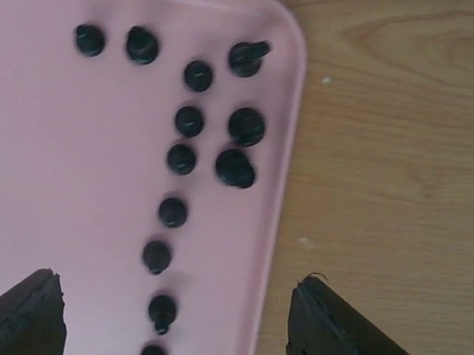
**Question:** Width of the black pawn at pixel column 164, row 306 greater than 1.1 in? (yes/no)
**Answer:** No

